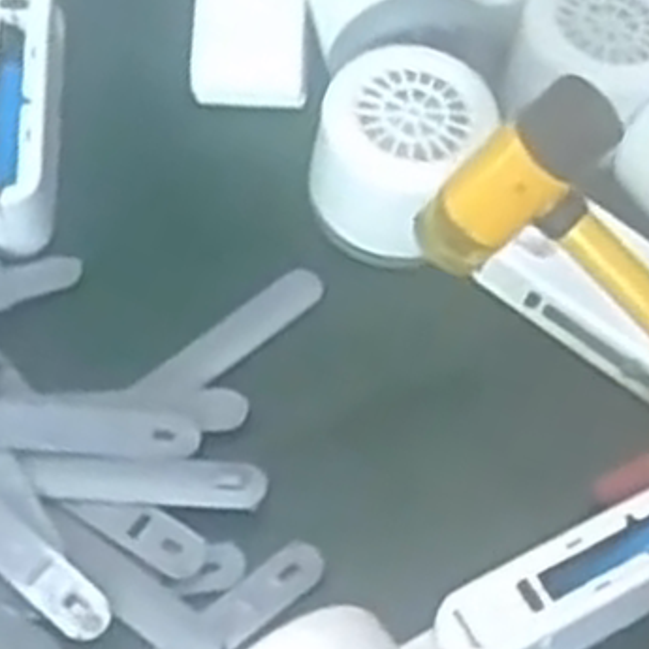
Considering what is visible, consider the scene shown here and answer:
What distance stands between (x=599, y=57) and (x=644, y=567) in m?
0.172

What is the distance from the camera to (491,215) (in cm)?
39.0

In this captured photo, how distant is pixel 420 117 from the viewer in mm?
466

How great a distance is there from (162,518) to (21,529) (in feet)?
0.131

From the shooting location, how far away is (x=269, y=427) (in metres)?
0.466

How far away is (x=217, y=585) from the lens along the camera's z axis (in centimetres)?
43.4

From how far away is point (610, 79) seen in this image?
1.563 ft

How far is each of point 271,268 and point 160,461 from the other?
8.8 centimetres

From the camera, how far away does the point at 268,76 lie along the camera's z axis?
522 mm

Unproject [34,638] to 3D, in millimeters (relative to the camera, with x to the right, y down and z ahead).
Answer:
(-82, 89, 426)

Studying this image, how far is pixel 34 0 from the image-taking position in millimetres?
502

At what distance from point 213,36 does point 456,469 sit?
174 millimetres

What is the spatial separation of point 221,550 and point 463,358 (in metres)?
0.106

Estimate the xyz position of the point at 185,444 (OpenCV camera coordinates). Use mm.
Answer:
(-42, 37, 452)

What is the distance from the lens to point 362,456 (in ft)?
1.538

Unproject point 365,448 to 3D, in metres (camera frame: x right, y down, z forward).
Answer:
(0.013, 0.040, 0.471)

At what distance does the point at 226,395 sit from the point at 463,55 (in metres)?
0.136

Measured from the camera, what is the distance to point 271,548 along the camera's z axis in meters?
0.445
